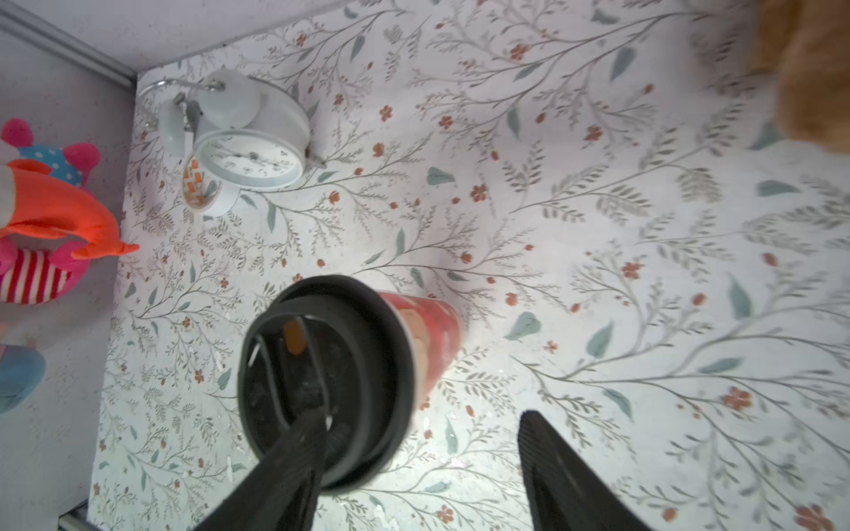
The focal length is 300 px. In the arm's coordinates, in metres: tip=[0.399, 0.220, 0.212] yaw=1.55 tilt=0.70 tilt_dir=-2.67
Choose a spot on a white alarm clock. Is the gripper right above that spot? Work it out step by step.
White alarm clock: pixel (237, 128)
Going straight down, the gripper lands at: (500, 348)
Error right in the picture ≈ -0.209 m
Error up in the picture ≈ 0.182 m
Picture right, in the arm's axes = (cos(yaw), sin(yaw)) = (cos(1.55), sin(1.55)) = (0.021, 1.000)
Picture up, in the arm's axes = (-sin(yaw), cos(yaw)) = (-1.000, 0.021)
Move = error right × picture right + error up × picture up = -0.209 × (0.021, 1.000) + 0.182 × (-1.000, 0.021) = (-0.186, -0.205) m
Goal = tip + move = (0.399, 0.220) + (-0.186, -0.205) = (0.213, 0.015) m
Length of the move = √((-0.186)² + (-0.205)²) = 0.277 m
Lined up (within 0.02 m)? 0.277 ≥ 0.02, so no
